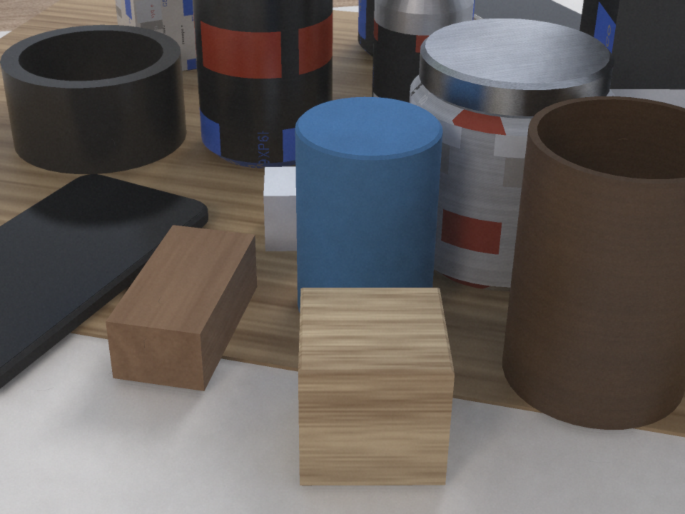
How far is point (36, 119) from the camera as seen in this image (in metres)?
0.538

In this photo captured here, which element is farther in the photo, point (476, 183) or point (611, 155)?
point (476, 183)

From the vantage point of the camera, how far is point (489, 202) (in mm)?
430

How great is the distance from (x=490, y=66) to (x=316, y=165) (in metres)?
0.087

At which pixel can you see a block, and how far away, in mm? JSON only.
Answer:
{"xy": [183, 308], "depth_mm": 397}

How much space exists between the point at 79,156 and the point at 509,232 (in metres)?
0.235

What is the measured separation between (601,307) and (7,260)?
256mm

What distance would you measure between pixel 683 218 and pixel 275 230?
0.199m

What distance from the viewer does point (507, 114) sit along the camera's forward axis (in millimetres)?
412

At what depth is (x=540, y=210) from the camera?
1.165 ft

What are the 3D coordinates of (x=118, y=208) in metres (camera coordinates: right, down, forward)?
(-0.106, -0.023, 0.500)

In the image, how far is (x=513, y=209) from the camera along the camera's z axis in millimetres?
430

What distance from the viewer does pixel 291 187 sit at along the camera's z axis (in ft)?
1.562

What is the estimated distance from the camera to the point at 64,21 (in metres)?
0.751

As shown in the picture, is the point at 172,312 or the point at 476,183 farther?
the point at 476,183

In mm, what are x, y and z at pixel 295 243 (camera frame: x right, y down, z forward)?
(-22, -6, 482)

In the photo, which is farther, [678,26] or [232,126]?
[232,126]

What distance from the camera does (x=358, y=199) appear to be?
388mm
